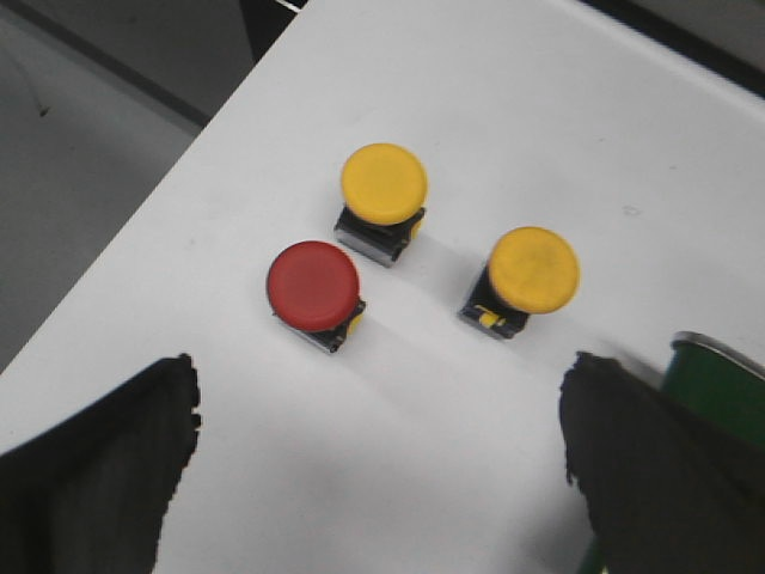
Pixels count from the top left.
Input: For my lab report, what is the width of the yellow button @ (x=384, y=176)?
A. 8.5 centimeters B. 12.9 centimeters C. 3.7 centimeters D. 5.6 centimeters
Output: C
